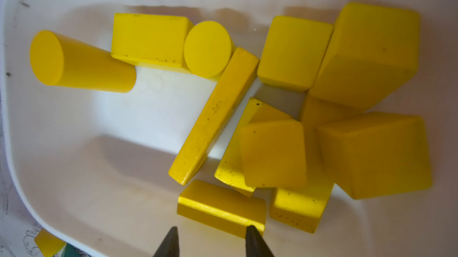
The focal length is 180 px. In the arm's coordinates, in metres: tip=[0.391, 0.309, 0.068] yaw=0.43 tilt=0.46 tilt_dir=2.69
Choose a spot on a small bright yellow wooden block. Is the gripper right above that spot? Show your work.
Small bright yellow wooden block: at (210, 204)
Spot straight below the gripper: (223, 214)
Offset right in the image ≈ -0.010 m
Offset up in the image ≈ 0.005 m
Image right, in the arm's axes = (cos(yaw), sin(yaw)) = (cos(0.43), sin(0.43)) = (0.909, 0.417)
Image up, in the arm's axes = (-sin(yaw), cos(yaw)) = (-0.417, 0.909)
Move = offset right × image right + offset up × image up = -0.010 × (0.909, 0.417) + 0.005 × (-0.417, 0.909) = (-0.011, 0.000) m
New position = tip + move = (0.391, 0.309) + (-0.011, 0.000) = (0.380, 0.309) m
Distance to move = √((-0.011)² + 0.000²) = 0.011 m
Lined up (within 0.02 m)? 0.011 < 0.02, so yes
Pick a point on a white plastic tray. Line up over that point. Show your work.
White plastic tray: at (92, 145)
Spot straight below the gripper: (223, 214)
Offset right in the image ≈ -0.137 m
Offset up in the image ≈ 0.033 m
Image right, in the arm's axes = (cos(yaw), sin(yaw)) = (cos(0.43), sin(0.43)) = (0.909, 0.417)
Image up, in the arm's axes = (-sin(yaw), cos(yaw)) = (-0.417, 0.909)
Move = offset right × image right + offset up × image up = -0.137 × (0.909, 0.417) + 0.033 × (-0.417, 0.909) = (-0.138, -0.027) m
New position = tip + move = (0.391, 0.309) + (-0.138, -0.027) = (0.253, 0.282) m
Distance to move = √((-0.138)² + (-0.027)²) = 0.141 m
Lined up to begin with (within 0.02 m)? 0.141 ≥ 0.02, so no
